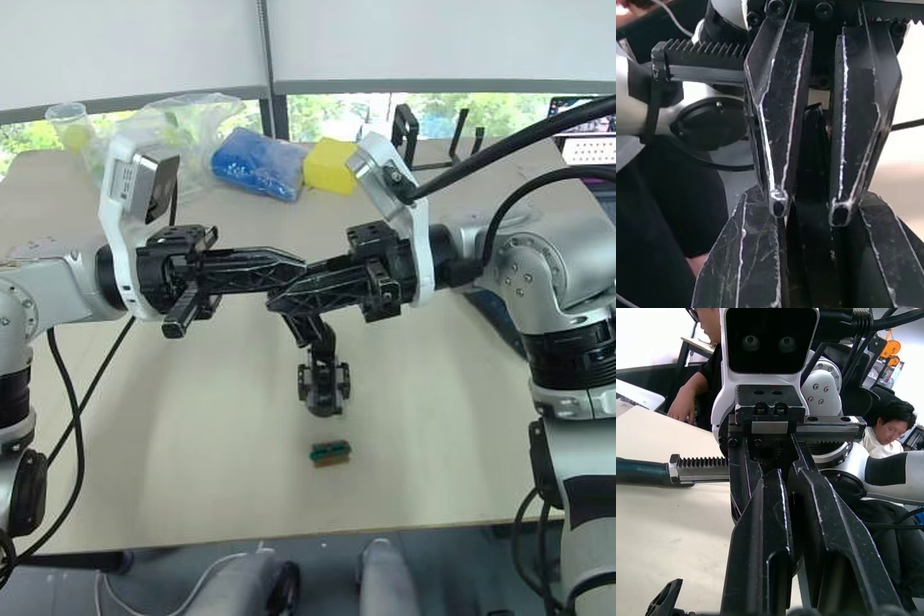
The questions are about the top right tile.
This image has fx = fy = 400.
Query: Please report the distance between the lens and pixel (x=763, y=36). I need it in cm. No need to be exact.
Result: Maybe 10 cm.
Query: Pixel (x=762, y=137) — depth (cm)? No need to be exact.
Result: Estimated at 8 cm.
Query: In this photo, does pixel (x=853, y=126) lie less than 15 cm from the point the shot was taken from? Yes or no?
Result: Yes.
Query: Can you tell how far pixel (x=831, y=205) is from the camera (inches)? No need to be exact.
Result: Roughly 3 in.
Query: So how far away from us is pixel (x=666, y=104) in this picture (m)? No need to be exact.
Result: It's roughly 0.30 m from the lens.
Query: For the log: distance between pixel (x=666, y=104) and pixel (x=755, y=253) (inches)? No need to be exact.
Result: About 10 in.
